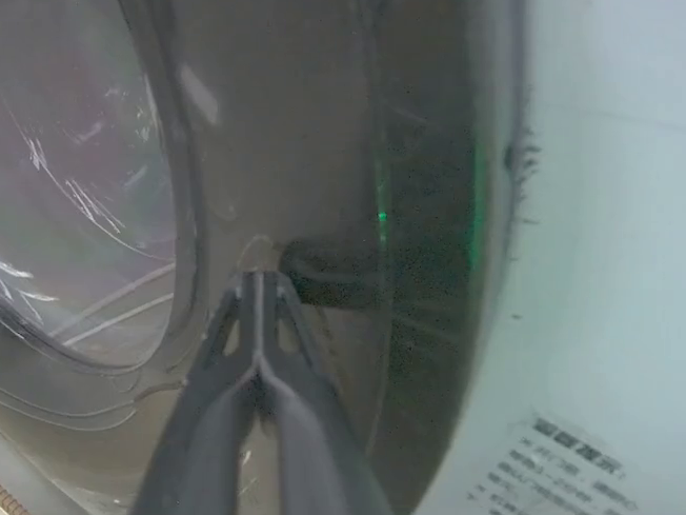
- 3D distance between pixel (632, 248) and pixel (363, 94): 5.7 cm
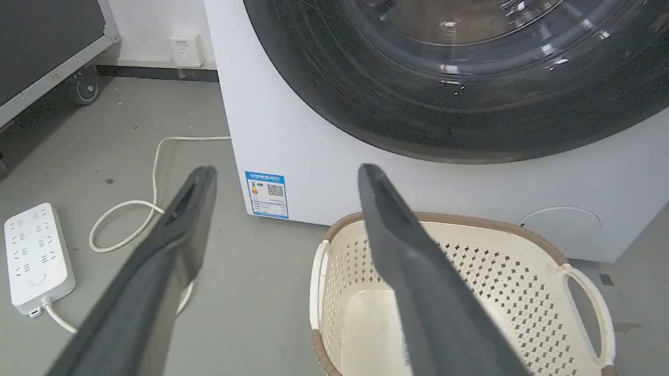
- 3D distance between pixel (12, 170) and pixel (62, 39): 36.8 cm
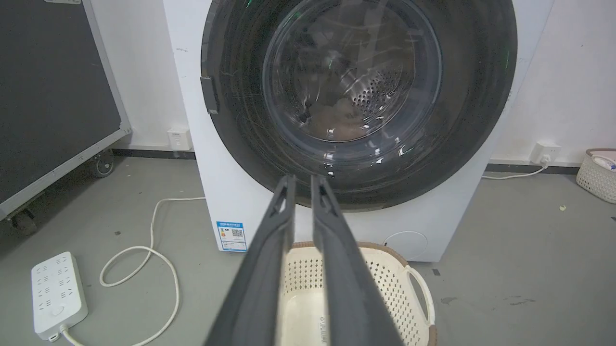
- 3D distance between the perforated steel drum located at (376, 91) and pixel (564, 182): 121.7 cm
